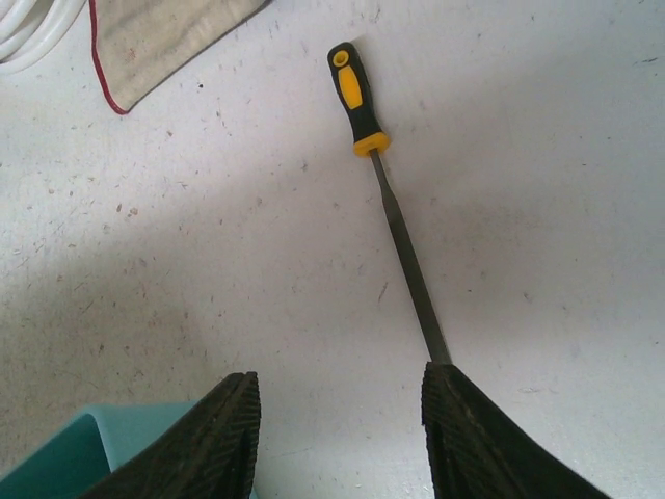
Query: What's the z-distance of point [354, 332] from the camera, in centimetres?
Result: 19 centimetres
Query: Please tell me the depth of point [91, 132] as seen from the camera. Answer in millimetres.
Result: 290 millimetres
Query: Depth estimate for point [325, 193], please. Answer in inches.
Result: 8 inches
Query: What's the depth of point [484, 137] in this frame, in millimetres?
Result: 177 millimetres
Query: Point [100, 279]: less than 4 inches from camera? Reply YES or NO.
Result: NO
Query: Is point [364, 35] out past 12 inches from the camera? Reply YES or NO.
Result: NO
